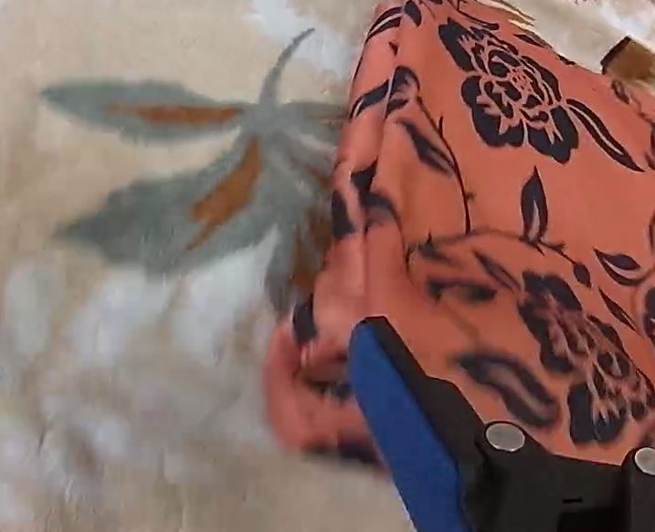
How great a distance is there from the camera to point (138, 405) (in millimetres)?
144

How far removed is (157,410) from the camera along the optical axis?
0.14 meters

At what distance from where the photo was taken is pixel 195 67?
0.21m

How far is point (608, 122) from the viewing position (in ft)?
0.83

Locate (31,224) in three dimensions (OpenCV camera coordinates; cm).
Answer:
(-8.9, -1.1, 15.2)

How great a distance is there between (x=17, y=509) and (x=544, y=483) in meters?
0.12

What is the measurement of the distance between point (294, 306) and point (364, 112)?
0.08m

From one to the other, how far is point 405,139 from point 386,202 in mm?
29

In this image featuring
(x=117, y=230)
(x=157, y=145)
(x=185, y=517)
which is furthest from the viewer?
(x=157, y=145)

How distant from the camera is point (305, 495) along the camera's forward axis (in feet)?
0.50

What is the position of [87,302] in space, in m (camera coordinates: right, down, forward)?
(-0.068, 0.012, 0.150)

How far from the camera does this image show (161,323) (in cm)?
15.6

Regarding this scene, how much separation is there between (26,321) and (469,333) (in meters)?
0.13

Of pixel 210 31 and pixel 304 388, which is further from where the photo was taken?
pixel 210 31

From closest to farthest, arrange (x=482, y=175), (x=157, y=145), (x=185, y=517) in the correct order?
(x=185, y=517) → (x=157, y=145) → (x=482, y=175)

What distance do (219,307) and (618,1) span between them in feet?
1.49

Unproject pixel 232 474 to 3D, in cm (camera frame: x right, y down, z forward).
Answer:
(-2.3, 5.8, 14.6)

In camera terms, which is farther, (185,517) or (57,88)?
(57,88)

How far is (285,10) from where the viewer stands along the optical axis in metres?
0.24

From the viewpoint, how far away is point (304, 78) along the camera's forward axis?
8.94 inches

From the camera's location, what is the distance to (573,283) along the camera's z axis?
0.21 metres

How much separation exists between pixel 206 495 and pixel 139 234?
83 millimetres

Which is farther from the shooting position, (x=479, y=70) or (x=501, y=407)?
(x=479, y=70)
